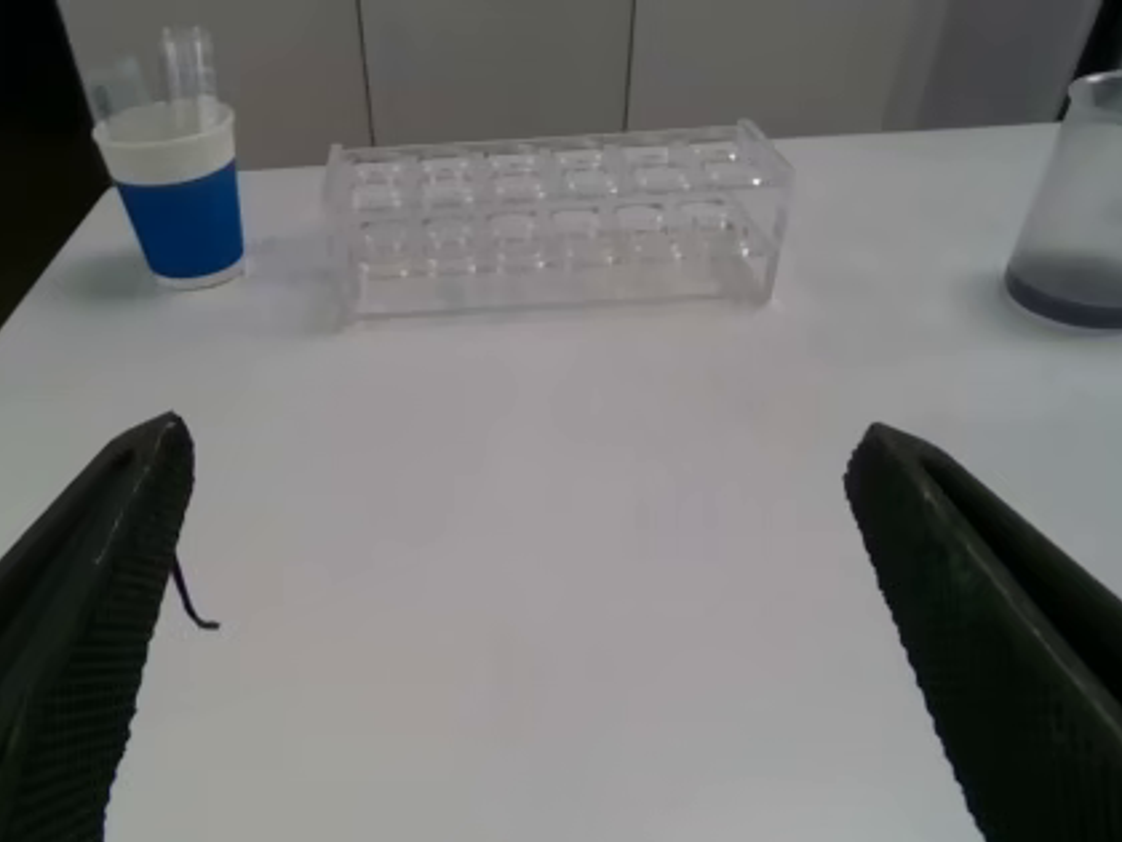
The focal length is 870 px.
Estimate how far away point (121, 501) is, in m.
0.094
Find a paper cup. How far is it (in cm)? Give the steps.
Location: (166, 143)
Edges: (160, 102), (177, 286)
Size in pixels = sqrt((177 - 160)^2 + (286 - 102)^2) = 185 px
Physical size ≈ 10.3 cm
Distance = focal length * physical size / size in pixels = 870 * 10.3 / 185 = 48.4 cm
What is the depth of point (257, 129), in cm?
129.6
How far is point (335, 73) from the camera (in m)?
1.282
